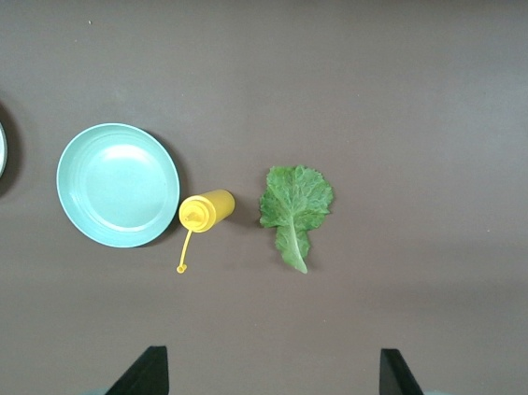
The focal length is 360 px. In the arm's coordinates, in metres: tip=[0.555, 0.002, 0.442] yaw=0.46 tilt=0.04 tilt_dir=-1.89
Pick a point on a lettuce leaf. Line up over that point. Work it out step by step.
Lettuce leaf: at (296, 207)
Where the gripper would land: (300, 223)
Gap right in the image ≈ -0.005 m
Gap up in the image ≈ 0.027 m
Image right, in the arm's axes = (cos(yaw), sin(yaw)) = (cos(0.46), sin(0.46)) = (0.896, 0.444)
Image up, in the arm's axes = (-sin(yaw), cos(yaw)) = (-0.444, 0.896)
Move = gap right × image right + gap up × image up = -0.005 × (0.896, 0.444) + 0.027 × (-0.444, 0.896) = (-0.016, 0.022) m
Target = tip + move = (0.555, 0.002) + (-0.016, 0.022) = (0.539, 0.024) m
Distance to move = √((-0.016)² + 0.022²) = 0.027 m
Lined up before moving (within 0.02 m)? 0.027 ≥ 0.02, so no
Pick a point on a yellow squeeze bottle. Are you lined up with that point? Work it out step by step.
Yellow squeeze bottle: at (207, 209)
Where the gripper would land: (300, 223)
Gap right in the image ≈ -0.112 m
Gap up in the image ≈ 0.038 m
Image right, in the arm's axes = (cos(yaw), sin(yaw)) = (cos(0.46), sin(0.46)) = (0.896, 0.444)
Image up, in the arm's axes = (-sin(yaw), cos(yaw)) = (-0.444, 0.896)
Move = gap right × image right + gap up × image up = -0.112 × (0.896, 0.444) + 0.038 × (-0.444, 0.896) = (-0.117, -0.016) m
Target = tip + move = (0.555, 0.002) + (-0.117, -0.016) = (0.438, -0.014) m
Distance to move = √((-0.117)² + (-0.016)²) = 0.118 m
Lined up (within 0.02 m)? 0.118 ≥ 0.02, so no
